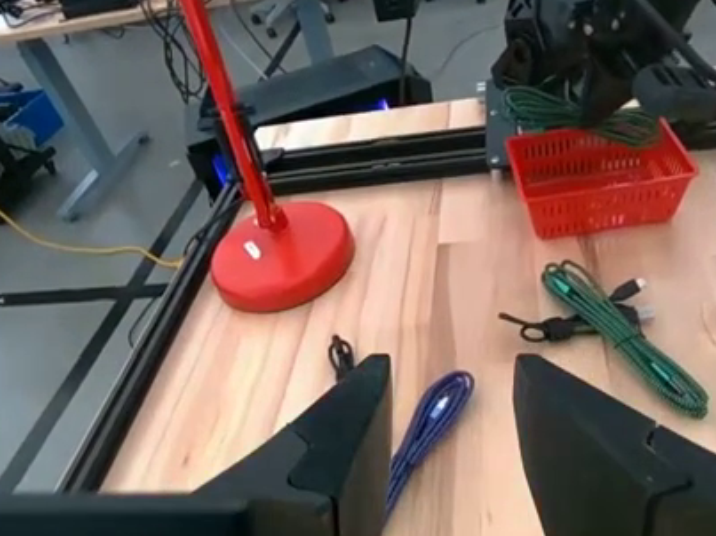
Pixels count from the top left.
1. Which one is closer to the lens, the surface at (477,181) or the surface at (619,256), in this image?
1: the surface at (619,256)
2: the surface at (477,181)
1
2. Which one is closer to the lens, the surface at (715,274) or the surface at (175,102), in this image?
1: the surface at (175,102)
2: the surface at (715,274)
2
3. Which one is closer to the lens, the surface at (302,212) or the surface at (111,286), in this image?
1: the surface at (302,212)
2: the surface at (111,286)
1
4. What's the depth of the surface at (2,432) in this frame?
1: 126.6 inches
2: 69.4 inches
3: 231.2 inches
2
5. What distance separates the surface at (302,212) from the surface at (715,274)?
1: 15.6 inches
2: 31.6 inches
1
